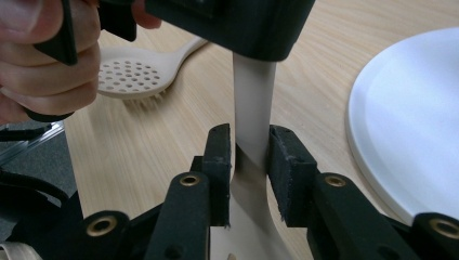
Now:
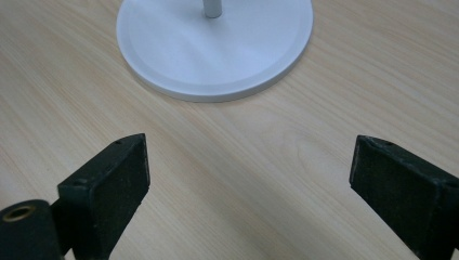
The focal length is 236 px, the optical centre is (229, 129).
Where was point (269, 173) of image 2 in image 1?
out of view
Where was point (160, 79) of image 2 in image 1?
hidden
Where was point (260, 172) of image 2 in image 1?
out of view
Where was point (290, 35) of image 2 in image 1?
out of view
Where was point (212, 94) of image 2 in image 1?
out of view
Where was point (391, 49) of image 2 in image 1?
out of view
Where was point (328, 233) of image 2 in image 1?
out of view
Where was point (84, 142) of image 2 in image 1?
out of view
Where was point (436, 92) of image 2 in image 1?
out of view
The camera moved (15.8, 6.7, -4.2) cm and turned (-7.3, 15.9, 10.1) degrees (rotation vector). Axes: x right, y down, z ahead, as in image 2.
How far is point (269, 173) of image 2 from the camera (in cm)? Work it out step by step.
Same point in image 1: out of view, so can't triangulate
Estimated depth ≈ 19.3 cm
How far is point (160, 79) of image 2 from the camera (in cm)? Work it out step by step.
Same point in image 1: hidden, so can't triangulate
Estimated depth ≈ 22.0 cm
